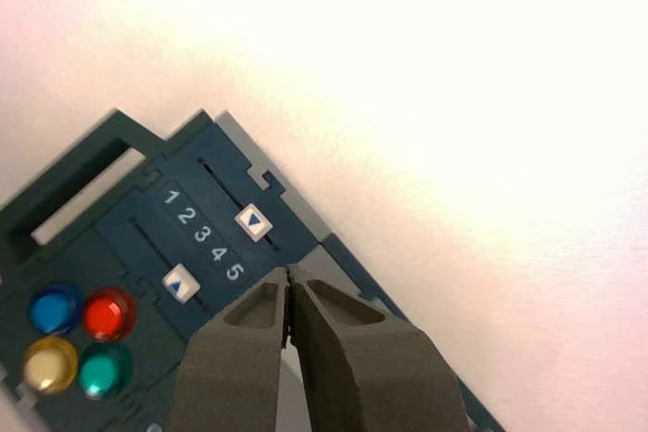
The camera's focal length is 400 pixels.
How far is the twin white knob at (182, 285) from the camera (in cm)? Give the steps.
Actual size ≈ 1.9 cm
Endpoints: (169, 272), (193, 296)
Apparent size = √((193 − 169)² + (296 − 272)²) = 34 px
Distance from the camera = focal length × actual size / apparent size = 400 × 1.9 / 34 = 22.4 cm
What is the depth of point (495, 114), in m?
0.326
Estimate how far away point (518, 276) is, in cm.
31.7
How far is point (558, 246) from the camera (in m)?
0.318
